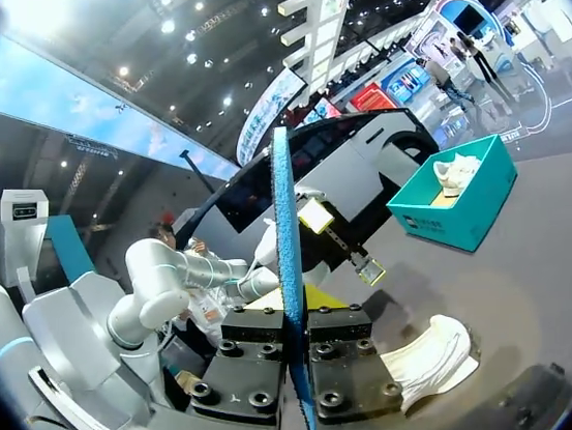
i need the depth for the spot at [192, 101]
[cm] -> 493.2 centimeters
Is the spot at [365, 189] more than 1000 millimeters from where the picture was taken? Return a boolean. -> true
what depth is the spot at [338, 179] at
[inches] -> 104.6 inches
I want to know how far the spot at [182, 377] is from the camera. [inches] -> 61.7 inches
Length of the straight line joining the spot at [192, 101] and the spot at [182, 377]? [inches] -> 233.2 inches
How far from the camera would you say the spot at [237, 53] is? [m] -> 4.520 meters
